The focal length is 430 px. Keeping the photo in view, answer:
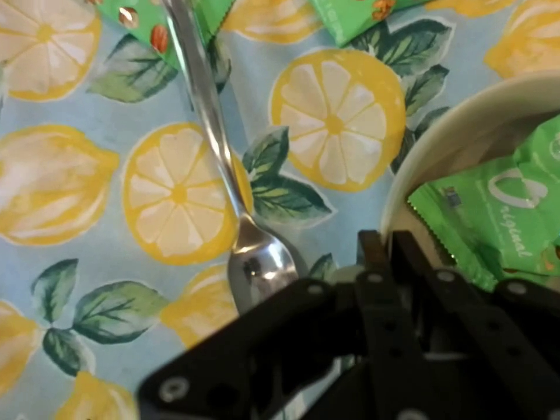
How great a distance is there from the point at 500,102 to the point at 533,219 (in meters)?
0.057

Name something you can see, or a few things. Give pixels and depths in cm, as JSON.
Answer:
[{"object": "loose packet", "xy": [146, 20], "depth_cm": 23.9}, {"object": "green packet", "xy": [524, 199], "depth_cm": 19.0}, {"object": "metal spoon", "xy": [220, 146], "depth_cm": 23.7}, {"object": "pale bowl", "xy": [479, 116], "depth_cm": 18.0}, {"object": "tablecloth", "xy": [333, 122], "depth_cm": 23.7}]

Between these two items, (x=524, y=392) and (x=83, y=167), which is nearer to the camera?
(x=524, y=392)

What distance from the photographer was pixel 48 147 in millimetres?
255

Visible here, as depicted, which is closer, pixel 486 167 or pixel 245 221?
pixel 486 167

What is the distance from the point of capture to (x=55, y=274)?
0.845 feet

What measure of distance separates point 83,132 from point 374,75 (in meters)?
0.168

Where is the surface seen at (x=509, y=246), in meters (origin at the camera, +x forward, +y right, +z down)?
(0.196, 0.109, 0.017)

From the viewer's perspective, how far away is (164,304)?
0.252m

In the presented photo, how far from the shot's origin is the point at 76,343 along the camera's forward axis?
0.259m

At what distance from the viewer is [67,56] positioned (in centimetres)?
25.2

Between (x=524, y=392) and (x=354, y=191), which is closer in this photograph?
(x=524, y=392)

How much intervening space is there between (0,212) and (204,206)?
0.388 feet

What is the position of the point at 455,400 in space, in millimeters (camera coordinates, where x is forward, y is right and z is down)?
(81, 34, 37)

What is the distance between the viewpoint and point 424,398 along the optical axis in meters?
0.072

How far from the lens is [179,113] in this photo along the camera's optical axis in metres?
0.247

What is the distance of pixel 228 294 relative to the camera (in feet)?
0.818

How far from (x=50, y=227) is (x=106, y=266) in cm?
3.9
